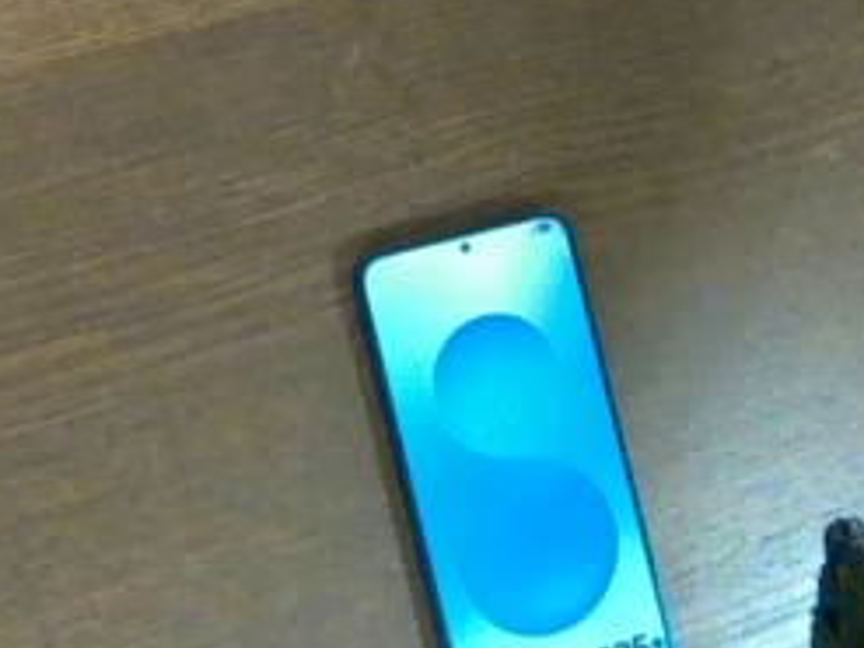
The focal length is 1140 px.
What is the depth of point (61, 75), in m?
0.354
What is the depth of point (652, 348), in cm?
39.0
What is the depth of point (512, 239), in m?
0.373
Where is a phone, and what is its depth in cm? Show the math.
Pixel: (557, 642)
Endpoints: (409, 504), (623, 451)
Size in the image = sqrt((623 - 409)^2 + (504 - 451)^2) = 220 px
True size ≈ 7.4 cm
Depth = focal length * true size / size in the image = 1140 * 7.4 / 220 = 38.3 cm
